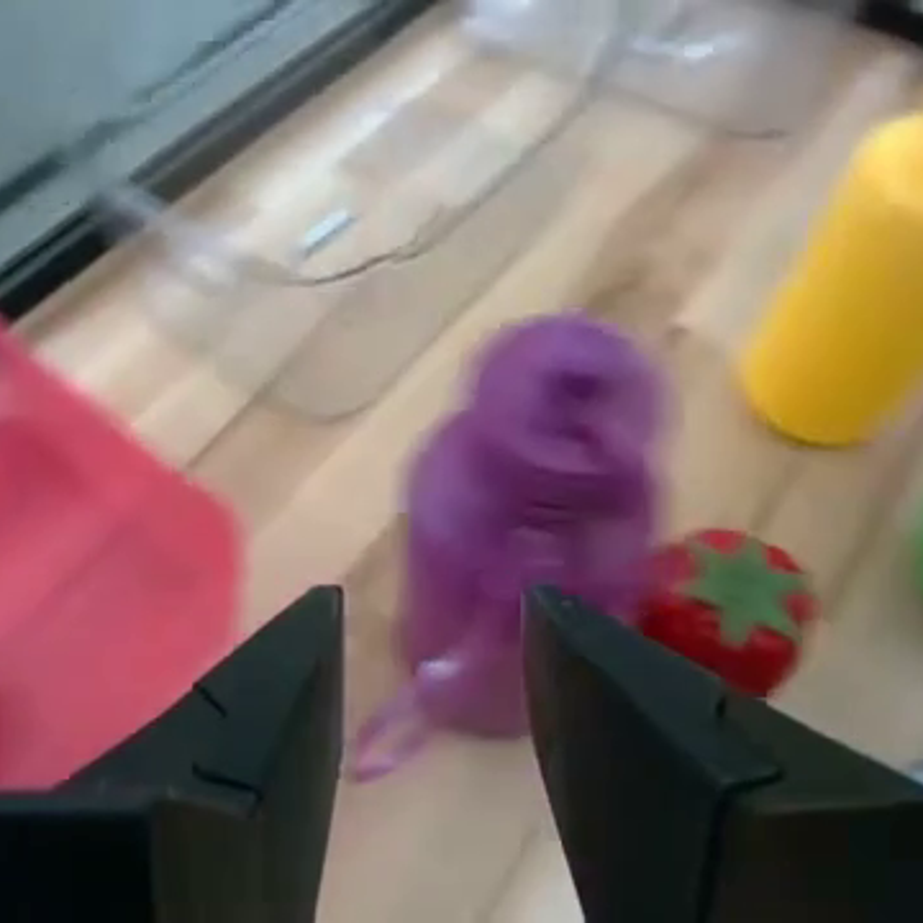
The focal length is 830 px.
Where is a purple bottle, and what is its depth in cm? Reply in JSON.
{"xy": [529, 488], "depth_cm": 18.4}
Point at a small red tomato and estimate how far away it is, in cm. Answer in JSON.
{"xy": [729, 606], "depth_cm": 28.5}
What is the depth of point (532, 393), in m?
0.181
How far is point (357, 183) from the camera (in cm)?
49.4
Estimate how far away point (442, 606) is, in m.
0.231
